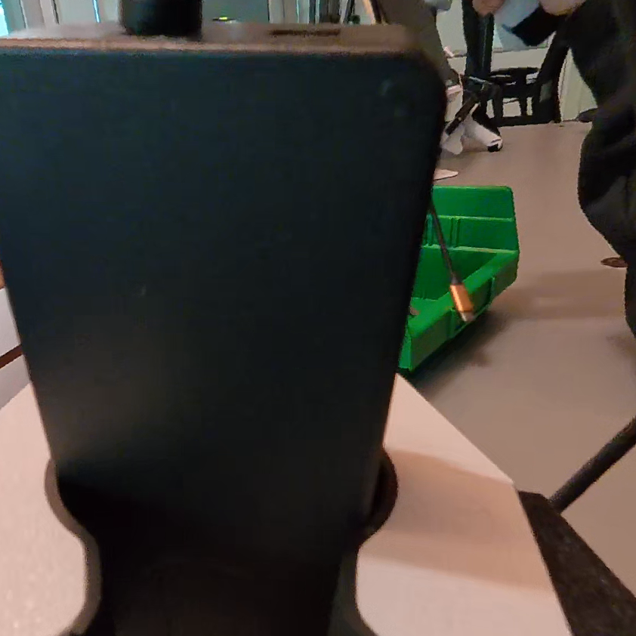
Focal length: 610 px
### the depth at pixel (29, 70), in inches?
approx. 2.2 in

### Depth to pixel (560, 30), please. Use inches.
approx. 18.4 in

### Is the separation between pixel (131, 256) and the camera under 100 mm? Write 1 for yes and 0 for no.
1

